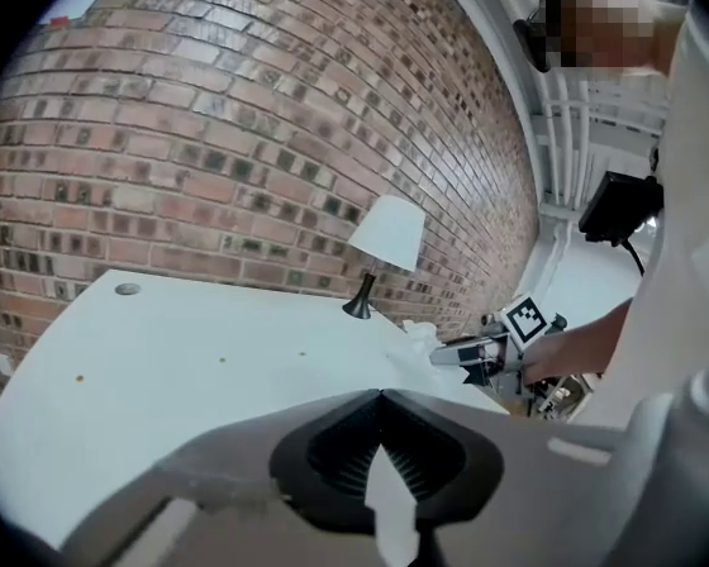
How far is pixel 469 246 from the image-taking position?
1.073 metres

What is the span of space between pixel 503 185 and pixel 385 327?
1.356m

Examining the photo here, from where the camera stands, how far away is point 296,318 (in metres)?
0.452

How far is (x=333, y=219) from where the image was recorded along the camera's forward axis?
577mm

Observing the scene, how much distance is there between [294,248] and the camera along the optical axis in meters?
0.549

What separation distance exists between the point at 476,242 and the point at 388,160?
88.8cm

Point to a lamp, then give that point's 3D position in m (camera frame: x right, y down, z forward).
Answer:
[389,237], at (0.089, -0.120, 0.483)

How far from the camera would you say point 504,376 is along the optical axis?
0.213 m

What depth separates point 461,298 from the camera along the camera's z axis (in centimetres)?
129.1

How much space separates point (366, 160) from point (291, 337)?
549 millimetres

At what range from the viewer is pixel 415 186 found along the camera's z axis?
68.6cm

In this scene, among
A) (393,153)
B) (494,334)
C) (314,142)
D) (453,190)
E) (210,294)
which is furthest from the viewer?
(453,190)

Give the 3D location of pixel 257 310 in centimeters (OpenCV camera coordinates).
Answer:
(-22.1, 6.0, 41.5)

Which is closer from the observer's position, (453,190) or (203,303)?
(203,303)

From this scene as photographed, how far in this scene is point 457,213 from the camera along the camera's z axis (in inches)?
34.87

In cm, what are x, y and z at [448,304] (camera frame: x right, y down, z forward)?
(64.6, 14.2, 121.4)

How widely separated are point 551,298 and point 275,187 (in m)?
3.293

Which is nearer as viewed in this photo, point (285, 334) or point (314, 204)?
point (285, 334)

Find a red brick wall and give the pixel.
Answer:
(243, 127)
